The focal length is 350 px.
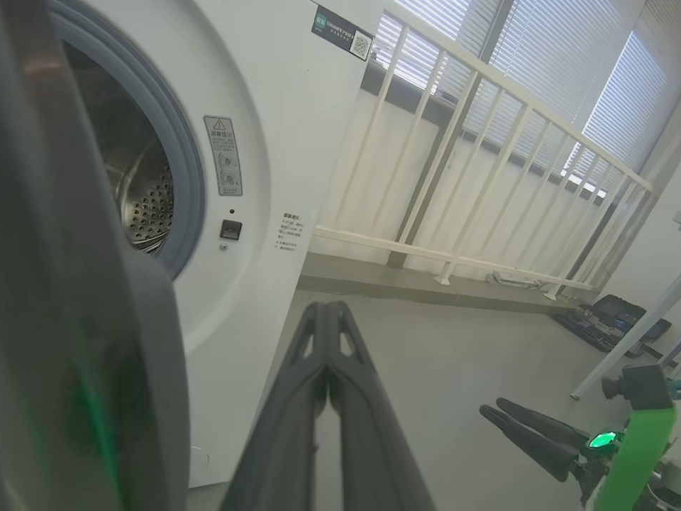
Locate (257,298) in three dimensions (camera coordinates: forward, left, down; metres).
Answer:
(0.418, 0.099, 0.051)

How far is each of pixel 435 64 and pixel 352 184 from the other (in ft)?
1.670

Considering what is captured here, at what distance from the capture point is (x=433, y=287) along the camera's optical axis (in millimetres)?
1615

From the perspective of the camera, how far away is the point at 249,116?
0.330 m

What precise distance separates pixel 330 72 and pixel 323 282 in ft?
3.368

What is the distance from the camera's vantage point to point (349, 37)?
33.9cm

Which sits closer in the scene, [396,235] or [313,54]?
[313,54]

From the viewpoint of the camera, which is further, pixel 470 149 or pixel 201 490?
pixel 470 149

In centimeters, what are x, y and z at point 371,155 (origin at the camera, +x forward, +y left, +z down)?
(131.3, -11.5, -37.3)

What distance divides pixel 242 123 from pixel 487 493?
0.843 m

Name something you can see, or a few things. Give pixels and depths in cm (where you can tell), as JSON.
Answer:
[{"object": "white railing", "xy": [450, 162], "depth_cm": 144.6}, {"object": "slatted blinds", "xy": [600, 78]}]

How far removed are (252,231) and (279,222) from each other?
0.032 metres

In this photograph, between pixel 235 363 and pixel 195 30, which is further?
pixel 235 363

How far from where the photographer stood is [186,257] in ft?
1.231

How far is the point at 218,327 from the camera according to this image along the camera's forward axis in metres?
0.413

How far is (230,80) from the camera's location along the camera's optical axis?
30.8 cm

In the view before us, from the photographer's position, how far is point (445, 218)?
1.574m

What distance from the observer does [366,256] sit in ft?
5.289
